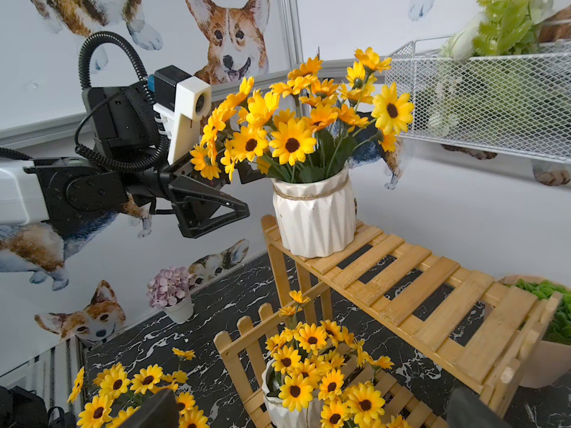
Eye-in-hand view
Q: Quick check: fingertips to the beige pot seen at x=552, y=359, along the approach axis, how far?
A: about 8.5 inches
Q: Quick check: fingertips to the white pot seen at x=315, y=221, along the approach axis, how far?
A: about 8.1 inches
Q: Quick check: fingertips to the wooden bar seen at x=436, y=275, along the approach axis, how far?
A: about 6.3 inches
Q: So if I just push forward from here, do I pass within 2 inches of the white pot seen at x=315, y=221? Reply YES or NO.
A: YES
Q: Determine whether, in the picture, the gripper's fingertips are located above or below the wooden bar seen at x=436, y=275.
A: below
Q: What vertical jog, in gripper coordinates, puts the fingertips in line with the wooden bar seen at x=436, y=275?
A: down by 2.1 inches
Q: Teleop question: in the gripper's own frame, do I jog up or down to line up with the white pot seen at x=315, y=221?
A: down
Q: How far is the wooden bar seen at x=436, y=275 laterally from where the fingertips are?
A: right by 4.5 inches
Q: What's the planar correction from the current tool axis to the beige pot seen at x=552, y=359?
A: right by 12.9 inches; down by 8.4 inches
